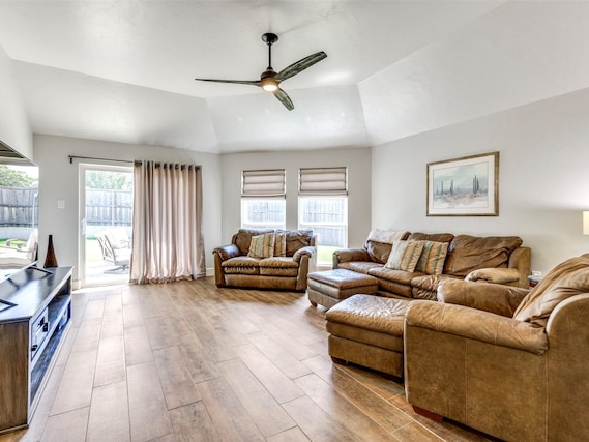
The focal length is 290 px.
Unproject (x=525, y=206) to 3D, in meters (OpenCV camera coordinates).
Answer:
(2.65, -0.17, 3.47)

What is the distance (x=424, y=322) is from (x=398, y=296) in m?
2.00

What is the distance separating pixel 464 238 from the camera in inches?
147

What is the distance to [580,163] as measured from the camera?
3056 mm

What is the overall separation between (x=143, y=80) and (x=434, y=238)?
171 inches

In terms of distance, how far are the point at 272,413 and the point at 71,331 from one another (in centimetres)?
236

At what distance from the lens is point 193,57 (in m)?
3.18

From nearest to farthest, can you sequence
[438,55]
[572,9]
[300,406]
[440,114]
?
[300,406]
[572,9]
[438,55]
[440,114]

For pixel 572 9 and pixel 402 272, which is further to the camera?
pixel 402 272

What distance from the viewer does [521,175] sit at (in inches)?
138

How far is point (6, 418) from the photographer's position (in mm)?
1559

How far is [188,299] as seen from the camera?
13.1 ft

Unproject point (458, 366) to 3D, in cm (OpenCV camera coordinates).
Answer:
(87, 78, 160)

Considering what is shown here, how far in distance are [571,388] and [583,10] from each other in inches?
115

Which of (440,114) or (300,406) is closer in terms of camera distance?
(300,406)

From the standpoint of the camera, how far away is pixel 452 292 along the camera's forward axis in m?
2.23

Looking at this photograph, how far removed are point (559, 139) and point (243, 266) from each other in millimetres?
4154

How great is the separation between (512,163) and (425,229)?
1.38m

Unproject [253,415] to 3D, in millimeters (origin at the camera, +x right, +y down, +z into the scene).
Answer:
(-244, 1136, 1712)

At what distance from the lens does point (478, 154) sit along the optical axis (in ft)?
12.7

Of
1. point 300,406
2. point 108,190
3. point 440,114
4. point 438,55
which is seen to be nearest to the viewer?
point 300,406

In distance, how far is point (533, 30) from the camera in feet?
8.96
